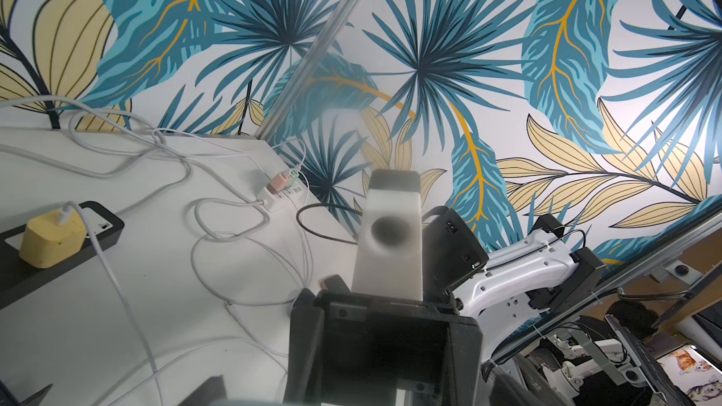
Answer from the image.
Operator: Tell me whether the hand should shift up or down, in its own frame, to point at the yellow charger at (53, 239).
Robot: down
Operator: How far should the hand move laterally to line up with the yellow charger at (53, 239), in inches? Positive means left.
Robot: 11.0
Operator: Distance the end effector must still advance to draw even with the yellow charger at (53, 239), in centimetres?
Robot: 16.1
